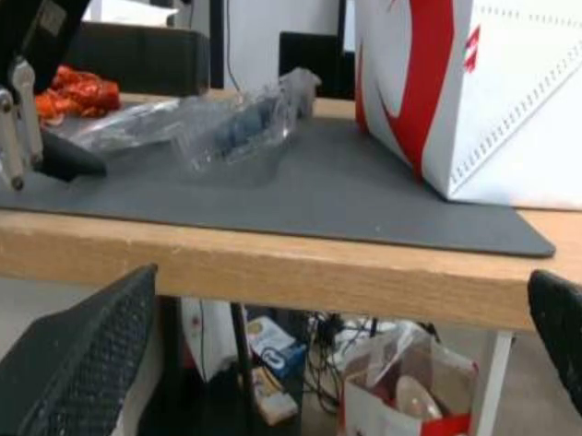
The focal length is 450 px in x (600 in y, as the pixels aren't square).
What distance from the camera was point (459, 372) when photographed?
3.600 ft

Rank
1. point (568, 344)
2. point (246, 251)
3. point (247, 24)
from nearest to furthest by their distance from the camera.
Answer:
point (568, 344)
point (246, 251)
point (247, 24)

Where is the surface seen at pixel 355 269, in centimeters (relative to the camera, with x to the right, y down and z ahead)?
(3.3, 2.0, 22.5)

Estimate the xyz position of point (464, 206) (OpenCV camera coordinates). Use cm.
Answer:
(12.1, -0.6, 30.9)

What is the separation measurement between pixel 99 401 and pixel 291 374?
131.4 centimetres

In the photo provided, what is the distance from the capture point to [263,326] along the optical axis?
1552mm

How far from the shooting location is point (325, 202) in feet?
0.990

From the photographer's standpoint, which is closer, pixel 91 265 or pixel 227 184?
pixel 91 265

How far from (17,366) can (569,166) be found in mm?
345

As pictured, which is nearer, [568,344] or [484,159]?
[568,344]

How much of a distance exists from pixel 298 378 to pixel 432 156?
3.595 feet

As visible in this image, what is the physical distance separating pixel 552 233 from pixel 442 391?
955 mm

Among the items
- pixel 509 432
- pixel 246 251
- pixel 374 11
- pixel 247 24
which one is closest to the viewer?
pixel 246 251

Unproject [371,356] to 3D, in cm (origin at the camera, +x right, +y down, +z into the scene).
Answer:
(20.2, 26.1, 110.3)

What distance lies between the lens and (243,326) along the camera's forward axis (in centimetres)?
117.7

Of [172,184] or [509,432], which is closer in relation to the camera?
[172,184]

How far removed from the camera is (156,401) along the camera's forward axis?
4.130ft

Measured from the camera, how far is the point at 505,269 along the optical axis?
0.226m

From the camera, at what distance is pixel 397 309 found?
0.227 m

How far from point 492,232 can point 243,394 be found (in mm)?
1035

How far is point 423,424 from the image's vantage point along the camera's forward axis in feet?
2.872

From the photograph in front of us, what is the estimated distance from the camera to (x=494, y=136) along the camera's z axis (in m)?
0.305

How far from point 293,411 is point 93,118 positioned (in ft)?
2.921
